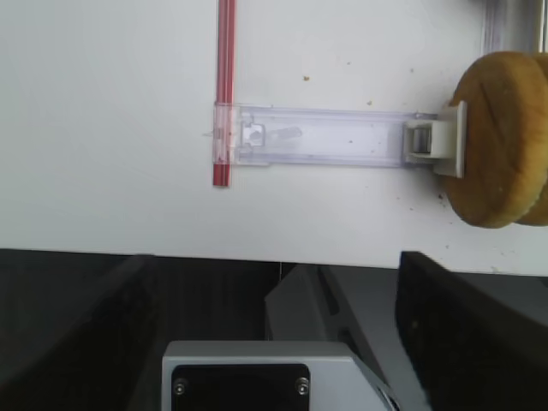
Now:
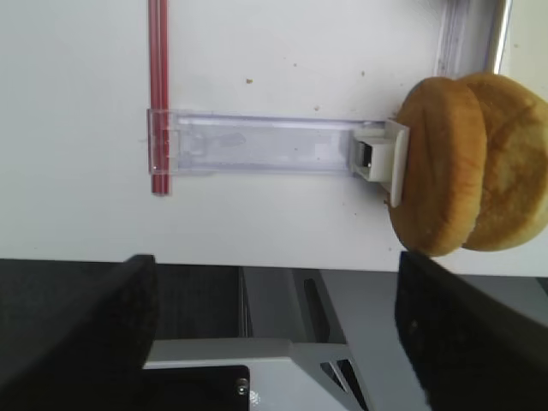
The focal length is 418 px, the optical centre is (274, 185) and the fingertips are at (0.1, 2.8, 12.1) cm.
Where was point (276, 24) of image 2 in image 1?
[331, 26]
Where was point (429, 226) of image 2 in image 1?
[499, 184]
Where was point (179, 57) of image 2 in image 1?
[244, 56]
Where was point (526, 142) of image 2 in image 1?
out of view
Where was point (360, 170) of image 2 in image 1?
[418, 155]
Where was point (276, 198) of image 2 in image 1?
[331, 190]
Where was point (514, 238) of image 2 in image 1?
out of view
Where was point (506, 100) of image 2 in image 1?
out of view
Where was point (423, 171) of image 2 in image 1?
[487, 136]
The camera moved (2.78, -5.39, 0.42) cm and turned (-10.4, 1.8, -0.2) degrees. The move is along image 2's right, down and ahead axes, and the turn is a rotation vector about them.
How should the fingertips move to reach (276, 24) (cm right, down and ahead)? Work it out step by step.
Match in image 1: (331, 26)
Lens distortion: small
Corrected for the turn = (331, 26) rotated by (10.4, -1.8, 0.2) degrees = (323, -67)
Shift in y = -67 − 24 = -91 px
Pixels from centre = -67 − 185 = -252 px
Depth = (focal length × move down − pixels from centre × move ahead) / shift = (418 × (-5.39) − (-252) × 0.42) / (-91) = (-2253.02 − (-105.84)) / (-91) = -2147.18 / (-91) = 23.6 cm
Right of the camera = (x − centre x) × depth / focal length = (276 − 274) × 23.6 / 418 = 0.1 cm
Down from the camera = (y − centre y) × depth / focal length = (24 − 185) × 23.6 / 418 = -9.1 cm
Offset = (right, down, depth) − fingertips = (0.1, -9.1, 23.6) − (0.1, 2.8, 12.1) = (0.0, -11.9, 11.5) cm
If I closed now, would that point be between the fingertips? no
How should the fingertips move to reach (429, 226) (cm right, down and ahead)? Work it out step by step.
Match in image 1: (499, 184)
Lens distortion: small
Corrected for the turn = (499, 184) rotated by (10.4, -1.8, 0.2) degrees = (486, 109)
Shift in y = 109 − 226 = -117 px
Pixels from centre = 109 − 185 = -76 px
Depth = (focal length × move down − pixels from centre × move ahead) / shift = (418 × (-5.39) − (-76) × 0.42) / (-117) = (-2253.02 − (-31.92)) / (-117) = -2221.1 / (-117) = 19.0 cm
Right of the camera = (x − centre x) × depth / focal length = (429 − 274) × 19.0 / 418 = 7.0 cm
Down from the camera = (y − centre y) × depth / focal length = (226 − 185) × 19.0 / 418 = 1.9 cm
Offset = (right, down, depth) − fingertips = (7.0, 1.9, 19.0) − (0.1, 2.8, 12.1) = (6.9, -0.9, 6.9) cm
If I closed now, would that point be between the fingertips? no
